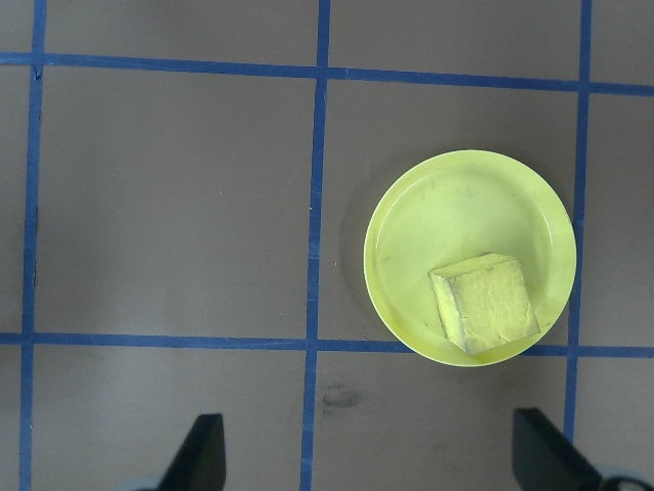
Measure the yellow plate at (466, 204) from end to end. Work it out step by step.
True span ≈ 18.4 cm
Edges: (470, 150), (470, 365)
Span in the image = 365 − 150 = 215 px
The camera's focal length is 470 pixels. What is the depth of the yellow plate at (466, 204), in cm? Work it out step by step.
Distance from the camera = focal length × true span / span in the image = 470 × 18.4 / 215 = 40.2 cm
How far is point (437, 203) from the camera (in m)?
0.41
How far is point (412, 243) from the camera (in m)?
0.41
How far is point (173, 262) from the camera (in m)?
0.41
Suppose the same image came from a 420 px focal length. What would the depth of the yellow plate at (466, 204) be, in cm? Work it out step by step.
Distance from the camera = focal length × true span / span in the image = 420 × 18.4 / 215 = 35.9 cm
